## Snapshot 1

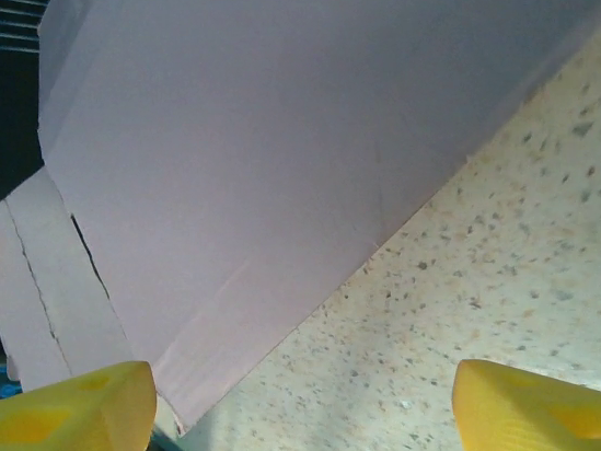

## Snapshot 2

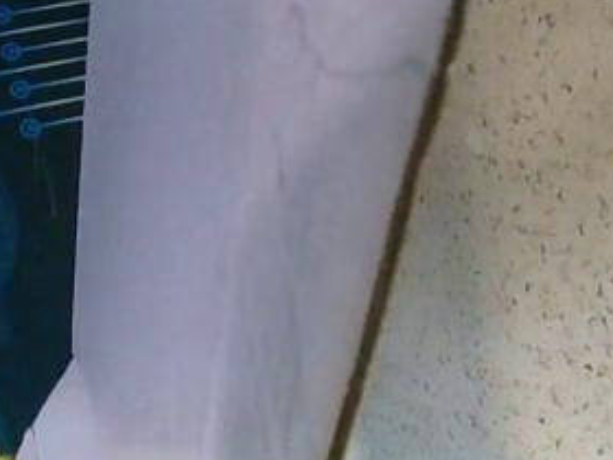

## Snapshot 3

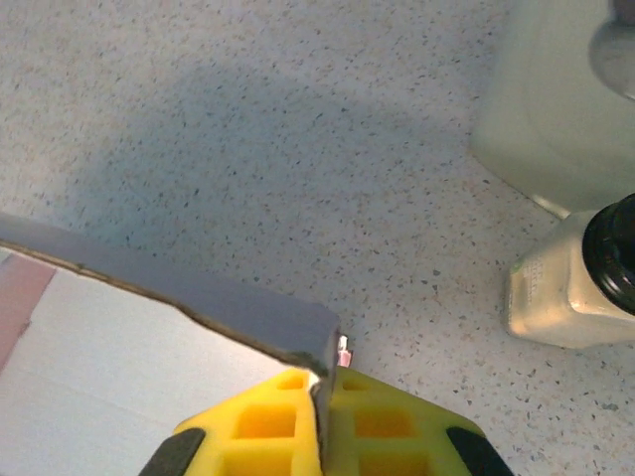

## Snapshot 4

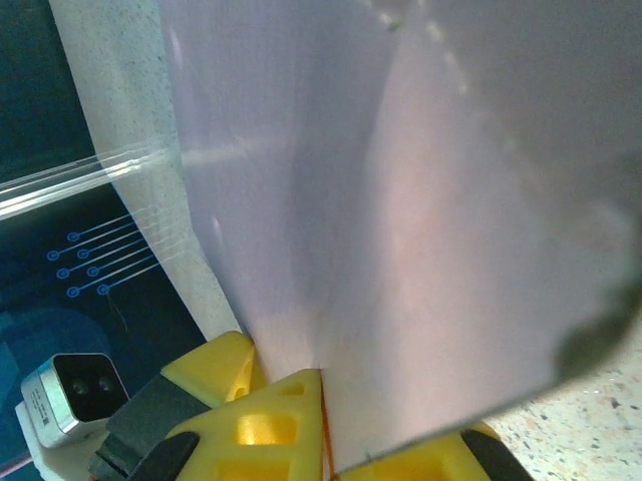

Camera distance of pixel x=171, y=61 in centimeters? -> 23.0 cm
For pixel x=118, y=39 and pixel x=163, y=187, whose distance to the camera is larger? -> Pixel x=163, y=187
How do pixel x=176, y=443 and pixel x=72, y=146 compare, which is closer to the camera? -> Pixel x=176, y=443
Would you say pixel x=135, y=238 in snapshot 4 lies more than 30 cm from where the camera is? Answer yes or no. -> Yes
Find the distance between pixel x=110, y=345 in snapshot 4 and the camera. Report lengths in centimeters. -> 61.1 cm
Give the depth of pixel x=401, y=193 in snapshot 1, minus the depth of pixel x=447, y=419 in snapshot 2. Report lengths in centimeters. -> -17.0 cm
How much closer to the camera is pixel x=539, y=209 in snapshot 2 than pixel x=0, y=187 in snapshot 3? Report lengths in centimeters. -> 8.5 cm
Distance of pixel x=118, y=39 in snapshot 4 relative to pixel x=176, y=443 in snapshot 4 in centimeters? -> 32.4 cm
